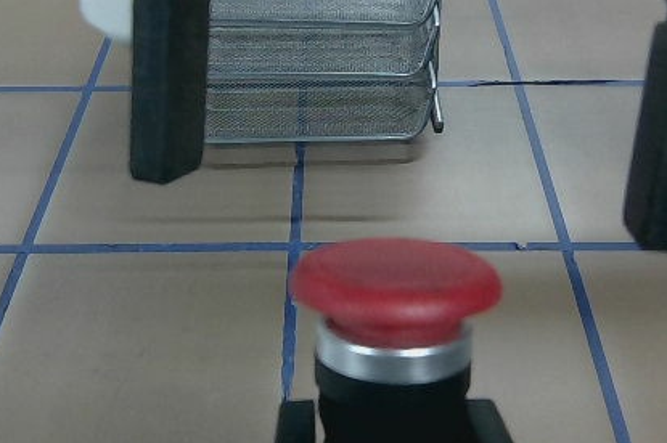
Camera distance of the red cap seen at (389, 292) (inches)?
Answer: Around 4.8 inches.
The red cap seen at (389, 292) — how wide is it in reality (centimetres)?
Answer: Around 3.7 centimetres.
